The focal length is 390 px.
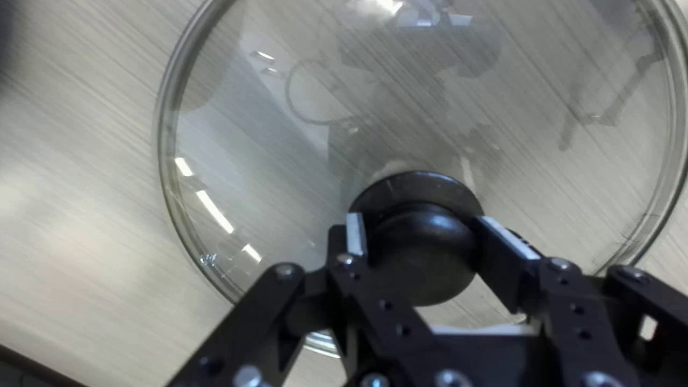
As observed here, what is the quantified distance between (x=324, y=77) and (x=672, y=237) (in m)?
0.205

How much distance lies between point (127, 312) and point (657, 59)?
0.319 metres

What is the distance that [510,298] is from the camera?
0.136 metres

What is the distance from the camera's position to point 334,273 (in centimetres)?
11.9

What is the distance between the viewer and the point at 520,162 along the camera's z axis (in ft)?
0.634

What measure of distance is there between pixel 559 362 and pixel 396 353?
0.032 m

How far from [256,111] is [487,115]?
107 millimetres

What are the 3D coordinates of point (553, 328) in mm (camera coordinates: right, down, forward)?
(47, 30, 89)

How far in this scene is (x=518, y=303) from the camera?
0.430 feet

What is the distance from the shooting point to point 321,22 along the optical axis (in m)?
0.164

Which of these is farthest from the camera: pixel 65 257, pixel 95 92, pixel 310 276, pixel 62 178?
pixel 65 257

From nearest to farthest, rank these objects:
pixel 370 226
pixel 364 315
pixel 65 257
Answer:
pixel 364 315 < pixel 370 226 < pixel 65 257

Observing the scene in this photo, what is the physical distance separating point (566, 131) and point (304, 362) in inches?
8.59

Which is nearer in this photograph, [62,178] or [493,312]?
[62,178]

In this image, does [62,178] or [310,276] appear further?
[62,178]

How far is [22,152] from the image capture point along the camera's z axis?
8.02 inches

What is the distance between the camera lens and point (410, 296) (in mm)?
160

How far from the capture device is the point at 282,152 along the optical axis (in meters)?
0.197

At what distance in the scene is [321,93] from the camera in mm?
180

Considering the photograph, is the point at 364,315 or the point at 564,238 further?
the point at 564,238

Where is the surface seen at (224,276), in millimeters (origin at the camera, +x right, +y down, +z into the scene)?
(-73, 49, 238)

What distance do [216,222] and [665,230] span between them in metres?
0.240

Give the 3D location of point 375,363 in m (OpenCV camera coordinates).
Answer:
(0.007, 0.037, 0.087)
